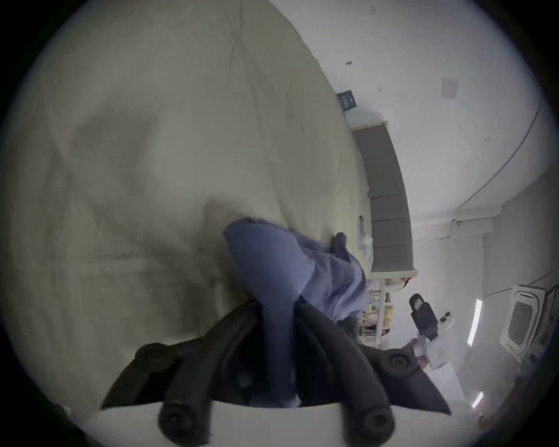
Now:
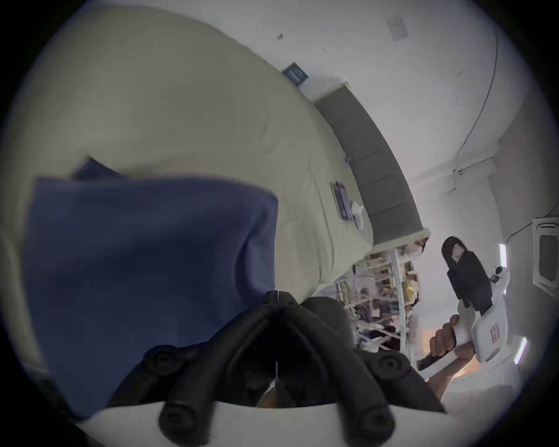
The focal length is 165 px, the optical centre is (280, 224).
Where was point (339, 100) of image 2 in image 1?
[375, 136]
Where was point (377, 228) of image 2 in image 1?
[376, 258]
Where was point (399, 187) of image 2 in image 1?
[404, 231]
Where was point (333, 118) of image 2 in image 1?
[366, 152]
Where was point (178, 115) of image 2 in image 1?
[314, 160]
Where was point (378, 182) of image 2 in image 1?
[388, 221]
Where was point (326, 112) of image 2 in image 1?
[361, 144]
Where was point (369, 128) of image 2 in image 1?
[394, 172]
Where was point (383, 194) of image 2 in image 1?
[389, 232]
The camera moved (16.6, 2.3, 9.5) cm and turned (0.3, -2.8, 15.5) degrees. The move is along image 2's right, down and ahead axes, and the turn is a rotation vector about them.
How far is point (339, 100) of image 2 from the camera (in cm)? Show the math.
Same point in image 1: (375, 136)
Lens distortion: too large to triangulate
Depth ≈ 89.7 cm
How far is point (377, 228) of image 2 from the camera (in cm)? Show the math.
Same point in image 1: (376, 258)
Lens distortion: too large to triangulate
Depth ≈ 76.0 cm
